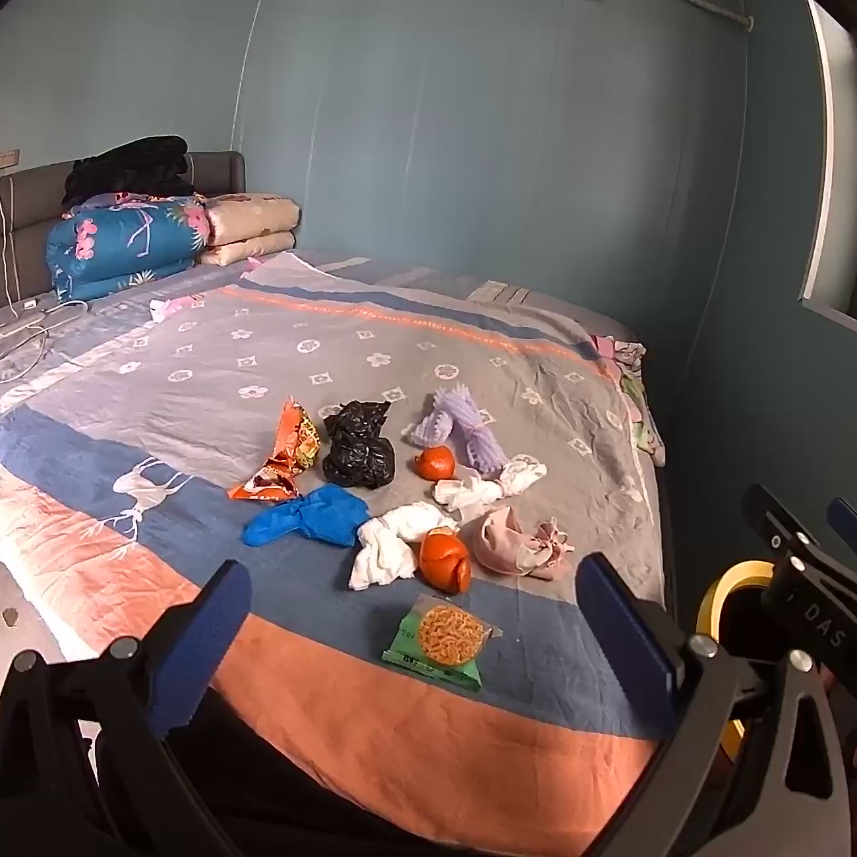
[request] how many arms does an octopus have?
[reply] eight arms
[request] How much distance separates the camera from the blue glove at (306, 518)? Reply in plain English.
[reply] The camera is separated from the blue glove at (306, 518) by 379 millimeters.
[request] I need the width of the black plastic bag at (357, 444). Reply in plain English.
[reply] A grasp on the black plastic bag at (357, 444) requires a jaw opening of about 73 millimeters.
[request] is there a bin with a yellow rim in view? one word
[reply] Yes
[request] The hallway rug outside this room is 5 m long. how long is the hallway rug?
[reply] The hallway rug is 5 m long.
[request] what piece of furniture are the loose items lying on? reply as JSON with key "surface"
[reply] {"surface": "bed"}
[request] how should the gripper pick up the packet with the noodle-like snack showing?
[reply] gently, by the wrapper edge
